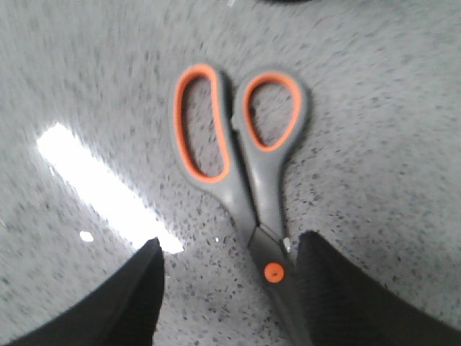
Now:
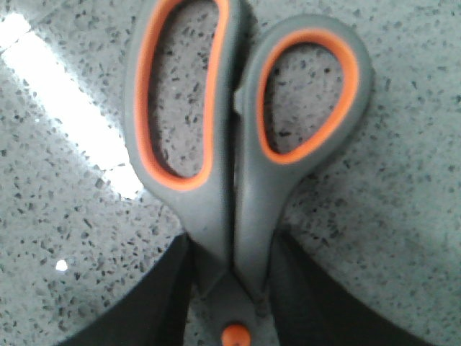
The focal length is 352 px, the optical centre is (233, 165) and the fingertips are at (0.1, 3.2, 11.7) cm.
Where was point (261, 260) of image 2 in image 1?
[276, 214]
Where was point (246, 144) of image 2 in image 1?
[246, 145]
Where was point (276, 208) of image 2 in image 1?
[275, 178]
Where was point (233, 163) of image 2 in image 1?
[241, 159]
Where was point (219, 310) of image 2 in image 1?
[258, 254]
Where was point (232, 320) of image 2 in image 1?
[268, 260]
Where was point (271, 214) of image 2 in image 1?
[273, 182]
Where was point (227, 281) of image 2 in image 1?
[258, 232]
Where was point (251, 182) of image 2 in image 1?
[255, 166]
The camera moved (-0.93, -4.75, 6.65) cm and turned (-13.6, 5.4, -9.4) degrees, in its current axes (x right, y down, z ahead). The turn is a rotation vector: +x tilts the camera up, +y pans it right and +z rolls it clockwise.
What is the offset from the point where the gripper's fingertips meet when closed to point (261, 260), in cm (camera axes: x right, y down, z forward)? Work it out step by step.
Match in image 1: (276, 214)
Lens distortion: small
With the camera's turn undone = (276, 214) rotated by (13.6, -5.4, 9.4) degrees = (241, 134)
Parallax in y = 134 - 260 = -126 px
Pixels from centre = 134 - 165 = -31 px
Depth = (focal length * move down - pixels from centre * move ahead) / parallax = (352 * (-4.75) - (-31) * 6.65) / (-126) = (-1672 - (-206.15)) / (-126) = -1465.85 / (-126) = 11.6 cm
Right of the camera = (x - centre x) * depth / focal length = (261 - 233) * 11.6 / 352 = 0.9 cm
Down from the camera = (y - centre y) * depth / focal length = (260 - 165) * 11.6 / 352 = 3.1 cm
Offset = (right, down, depth) - fingertips = (0.9, 3.1, 11.6) - (0.1, 3.2, 11.7) = (0.8, -0.1, -0.1) cm
Between the fingers? yes
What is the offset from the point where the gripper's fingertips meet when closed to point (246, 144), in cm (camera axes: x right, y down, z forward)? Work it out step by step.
Match in image 1: (246, 145)
Lens distortion: small
With the camera's turn undone = (246, 145) rotated by (13.6, -5.4, 9.4) degrees = (223, 58)
Parallax in y = 58 - 144 = -86 px
Pixels from centre = 58 - 165 = -107 px
Depth = (focal length * move down - pixels from centre * move ahead) / parallax = (352 * (-4.75) - (-107) * 6.65) / (-86) = (-1672 - (-711.55)) / (-86) = -960.45 / (-86) = 11.2 cm
Right of the camera = (x - centre x) * depth / focal length = (246 - 233) * 11.2 / 352 = 0.4 cm
Down from the camera = (y - centre y) * depth / focal length = (144 - 165) * 11.2 / 352 = -0.7 cm
Offset = (right, down, depth) - fingertips = (0.4, -0.7, 11.2) - (0.1, 3.2, 11.7) = (0.3, -3.9, -0.5) cm
Between the fingers? no
